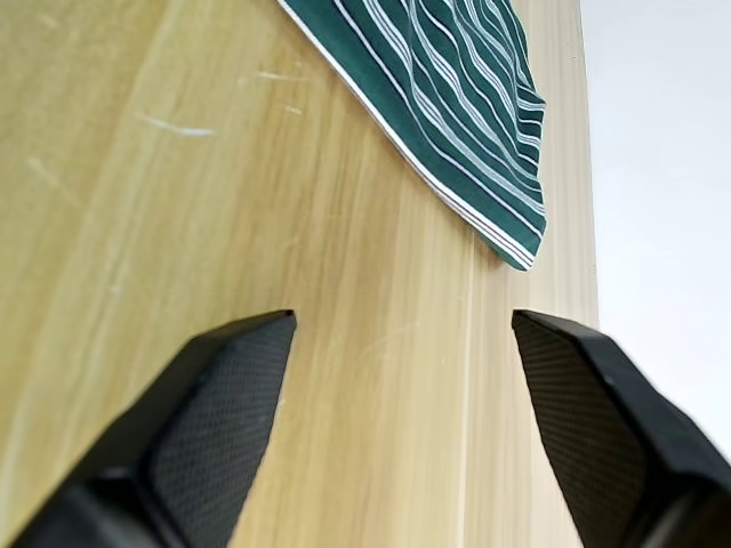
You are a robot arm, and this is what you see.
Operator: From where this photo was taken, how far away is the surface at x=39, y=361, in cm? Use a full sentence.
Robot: The camera is separated from the surface at x=39, y=361 by 8.3 cm.
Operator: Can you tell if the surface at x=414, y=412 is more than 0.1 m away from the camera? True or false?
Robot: True.
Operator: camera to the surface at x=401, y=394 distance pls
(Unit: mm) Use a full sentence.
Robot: Measured from the camera, the surface at x=401, y=394 is 177 mm away.
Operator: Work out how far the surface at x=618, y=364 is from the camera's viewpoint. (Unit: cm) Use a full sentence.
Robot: The range from the camera to the surface at x=618, y=364 is 6.4 cm.
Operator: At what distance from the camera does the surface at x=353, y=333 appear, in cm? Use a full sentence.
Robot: The z-distance from the camera to the surface at x=353, y=333 is 15.4 cm.
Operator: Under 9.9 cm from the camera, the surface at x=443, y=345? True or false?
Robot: False.
